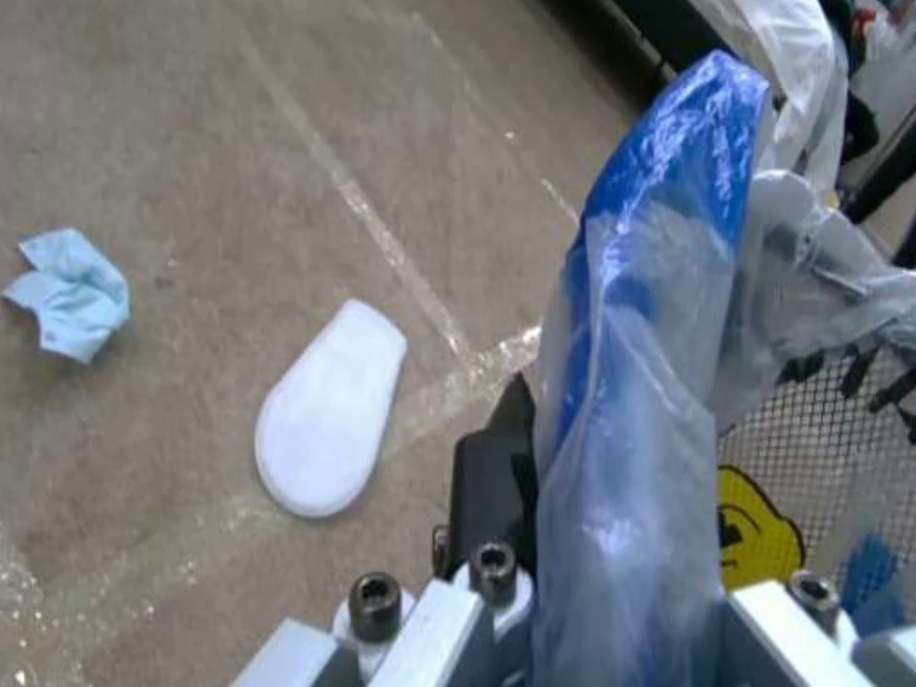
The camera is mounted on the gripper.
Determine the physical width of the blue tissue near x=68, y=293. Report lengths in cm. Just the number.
11
